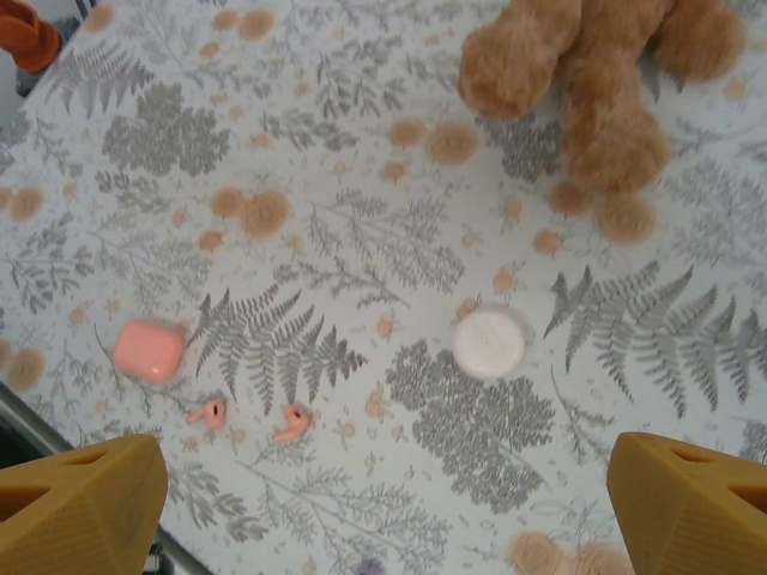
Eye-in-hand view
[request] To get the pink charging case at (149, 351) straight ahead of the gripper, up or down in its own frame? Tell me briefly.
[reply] Go down.
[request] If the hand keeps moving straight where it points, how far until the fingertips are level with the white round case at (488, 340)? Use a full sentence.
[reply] Projected onto the approach axis, the distance from the fingertips to the white round case at (488, 340) comes to 20.4 cm.
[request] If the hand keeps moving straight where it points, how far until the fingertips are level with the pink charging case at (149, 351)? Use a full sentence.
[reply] Projected onto the approach axis, the distance from the fingertips to the pink charging case at (149, 351) comes to 25.4 cm.
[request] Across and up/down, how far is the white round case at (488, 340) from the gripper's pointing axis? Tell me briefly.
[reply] Shift 7.0 cm right and 10.4 cm down.
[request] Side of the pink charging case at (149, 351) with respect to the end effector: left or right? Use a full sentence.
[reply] With the gripper as reference, the pink charging case at (149, 351) sits to the left.
